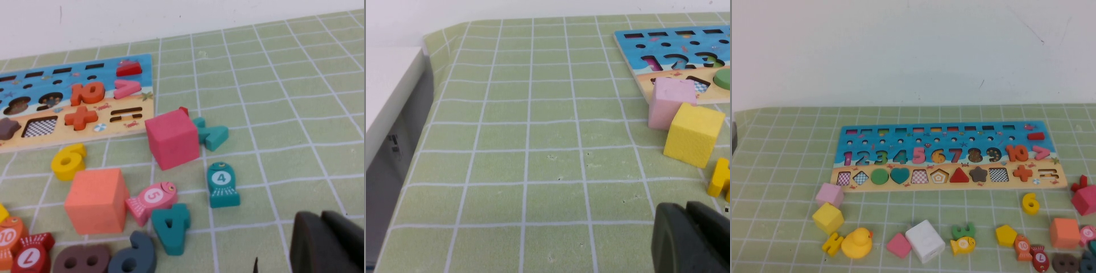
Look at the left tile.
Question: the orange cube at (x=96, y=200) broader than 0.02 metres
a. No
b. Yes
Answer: b

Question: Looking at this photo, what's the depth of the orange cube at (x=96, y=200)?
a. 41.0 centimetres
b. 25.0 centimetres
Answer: b

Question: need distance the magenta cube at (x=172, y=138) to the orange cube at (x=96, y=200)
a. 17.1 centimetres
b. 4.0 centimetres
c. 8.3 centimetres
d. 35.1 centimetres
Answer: c

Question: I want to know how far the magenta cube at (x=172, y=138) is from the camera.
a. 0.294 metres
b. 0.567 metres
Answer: a

